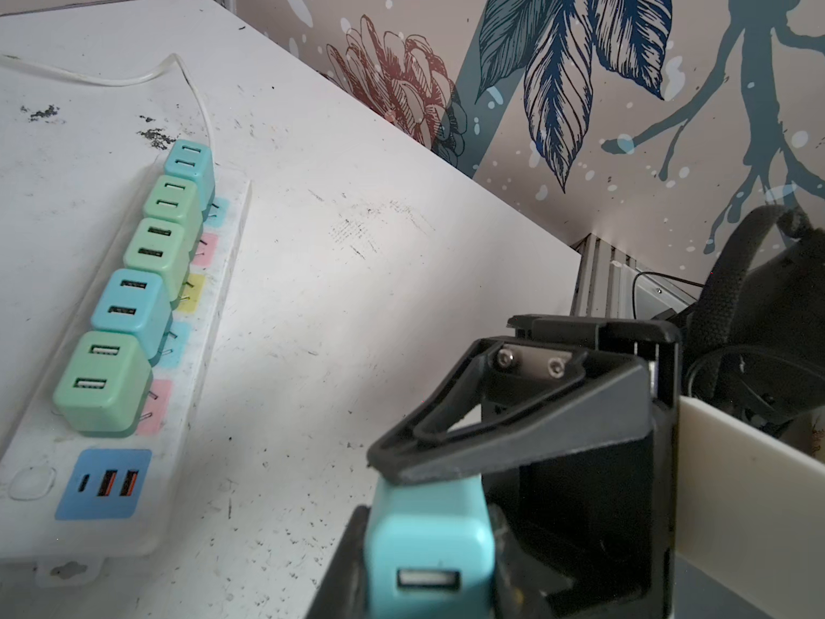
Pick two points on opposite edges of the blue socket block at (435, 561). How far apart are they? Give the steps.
True size ≈ 2.5 cm
Endpoints: (365, 561), (494, 561)
Size in pixels = 494 − 365 = 129 px
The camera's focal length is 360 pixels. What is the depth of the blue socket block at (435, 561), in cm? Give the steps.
Distance from the camera = focal length × true size / size in pixels = 360 × 2.5 / 129 = 7.0 cm
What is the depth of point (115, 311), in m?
0.209
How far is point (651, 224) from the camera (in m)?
0.562
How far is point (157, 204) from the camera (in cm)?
24.9
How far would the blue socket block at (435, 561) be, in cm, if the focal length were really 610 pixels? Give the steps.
Distance from the camera = focal length × true size / size in pixels = 610 × 2.5 / 129 = 11.8 cm
